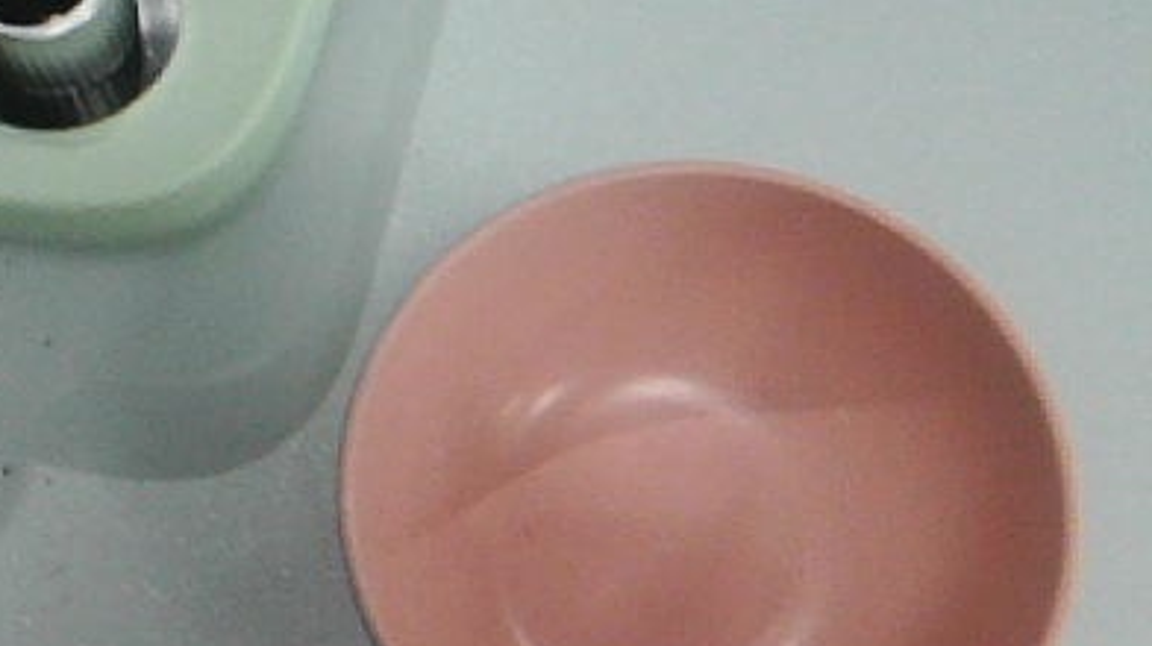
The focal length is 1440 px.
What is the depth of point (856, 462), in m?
0.295
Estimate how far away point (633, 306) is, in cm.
30.2
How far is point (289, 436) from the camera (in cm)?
33.9
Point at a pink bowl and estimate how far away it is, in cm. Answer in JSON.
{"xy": [692, 418], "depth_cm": 30.7}
